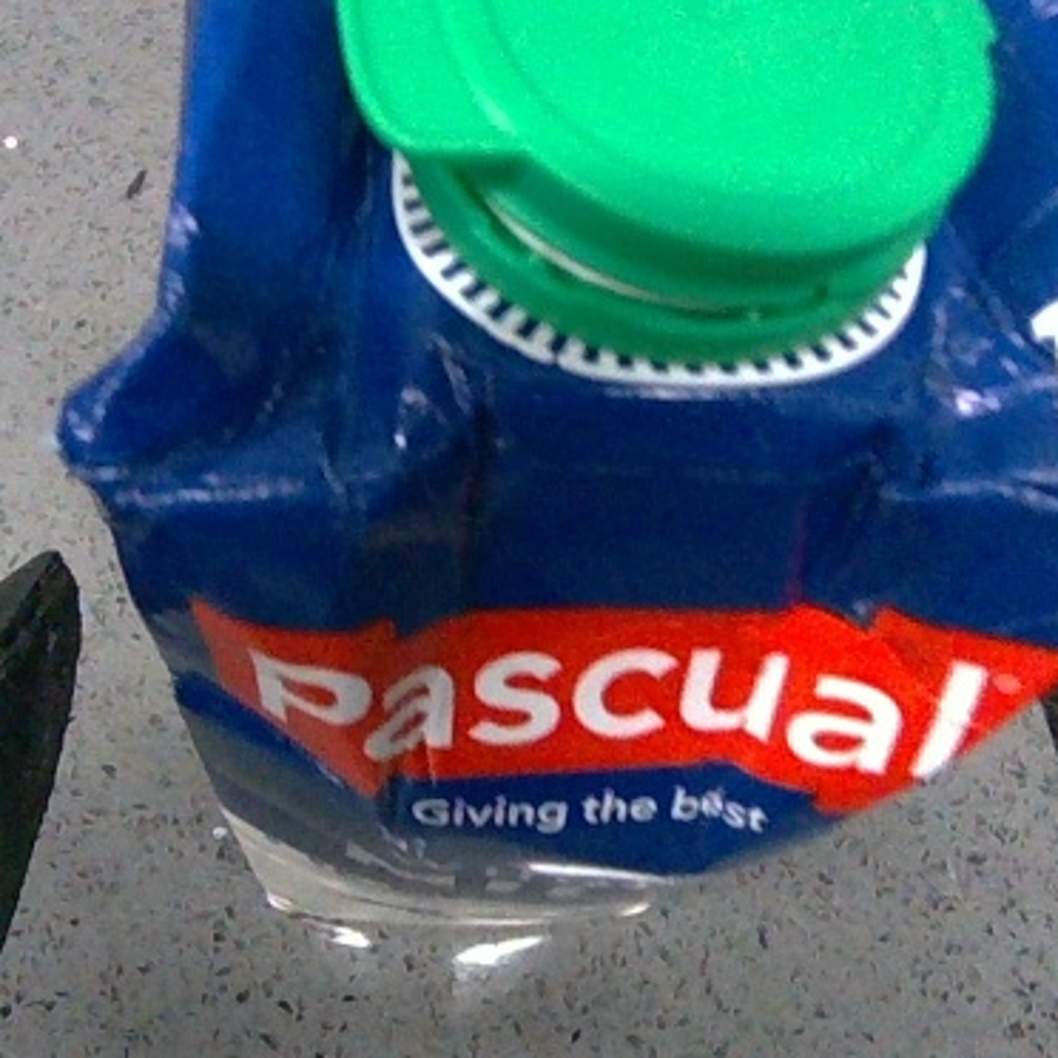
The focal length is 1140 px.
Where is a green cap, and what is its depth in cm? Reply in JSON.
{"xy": [678, 78], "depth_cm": 5.5}
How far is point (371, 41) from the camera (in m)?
0.054
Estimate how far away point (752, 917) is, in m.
0.219
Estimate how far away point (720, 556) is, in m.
0.064
